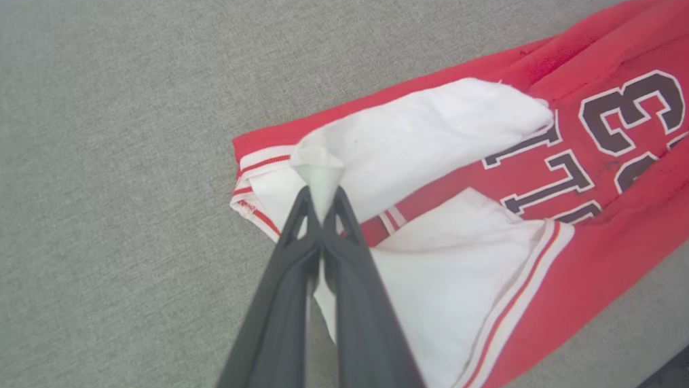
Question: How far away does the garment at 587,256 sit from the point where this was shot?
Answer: 7.8 in.

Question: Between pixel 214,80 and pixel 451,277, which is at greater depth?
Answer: Pixel 214,80.

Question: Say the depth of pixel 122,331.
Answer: 7.6 in.

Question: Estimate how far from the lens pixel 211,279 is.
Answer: 7.9 in.

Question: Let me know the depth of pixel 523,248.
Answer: 7.7 in.

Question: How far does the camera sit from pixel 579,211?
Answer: 8.6 in.

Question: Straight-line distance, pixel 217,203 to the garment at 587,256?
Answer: 8.9 in.

